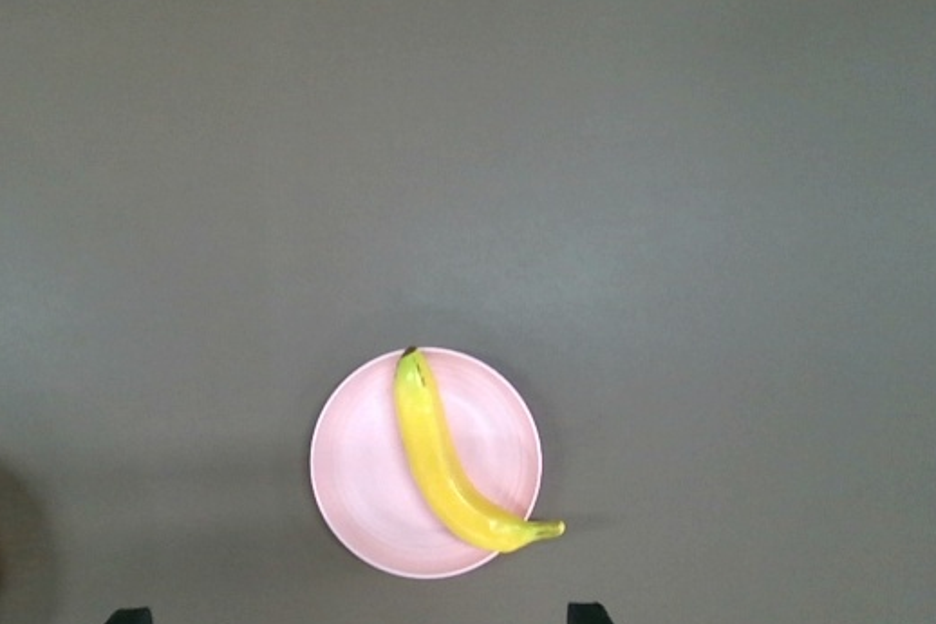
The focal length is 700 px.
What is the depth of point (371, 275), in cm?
62.0
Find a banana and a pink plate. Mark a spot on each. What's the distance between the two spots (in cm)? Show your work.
Banana: pixel (477, 521), depth ≈ 57.6 cm
Pink plate: pixel (373, 505), depth ≈ 61.2 cm
Gap in the image plane ≈ 8.8 cm
Depth gap = 61.2 − 57.6 = 3.6 cm
Distance = √(gap in the image plane² + depth gap²) = √(8.8² + 3.6²) = 9.5 cm
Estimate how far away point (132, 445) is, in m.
0.631
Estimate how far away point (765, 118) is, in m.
0.605
